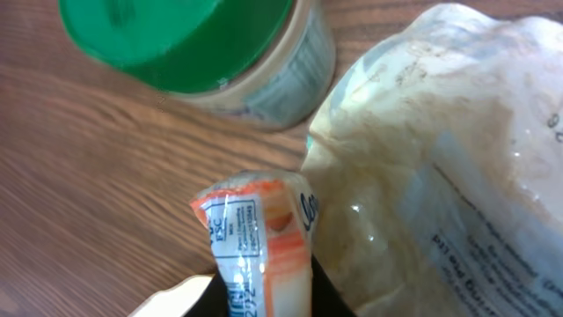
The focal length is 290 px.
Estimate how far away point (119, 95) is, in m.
0.19
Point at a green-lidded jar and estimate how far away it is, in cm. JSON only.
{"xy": [206, 48], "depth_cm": 6.7}
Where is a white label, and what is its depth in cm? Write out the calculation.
Pixel: (493, 250)
Edge pixels: (449, 286), (520, 206)
Size in pixels = sqrt((520 - 449)^2 + (286 - 206)^2) = 107 px
Real size ≈ 4.0 cm
Distance from the camera = focal length * real size / size in pixels = 290 * 4.0 / 107 = 10.8 cm
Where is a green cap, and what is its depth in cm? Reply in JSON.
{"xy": [185, 44], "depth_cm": 6.4}
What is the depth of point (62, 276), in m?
0.19
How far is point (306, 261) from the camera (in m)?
0.07
